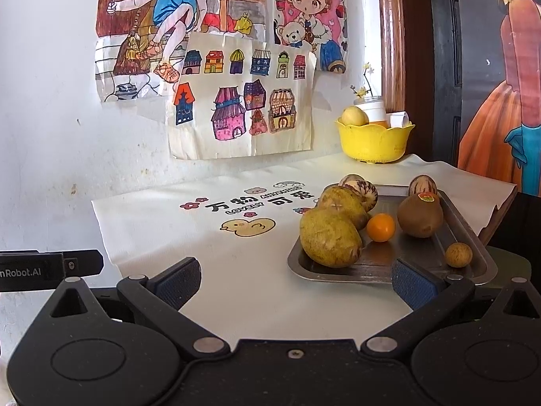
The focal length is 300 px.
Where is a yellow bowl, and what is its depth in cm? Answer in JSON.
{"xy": [368, 143], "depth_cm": 68.9}
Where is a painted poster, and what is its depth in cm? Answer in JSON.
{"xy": [311, 15], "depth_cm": 67.5}
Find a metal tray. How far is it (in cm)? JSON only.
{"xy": [372, 268], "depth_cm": 28.0}
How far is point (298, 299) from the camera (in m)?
0.238
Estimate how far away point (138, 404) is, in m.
0.034
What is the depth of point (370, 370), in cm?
4.8
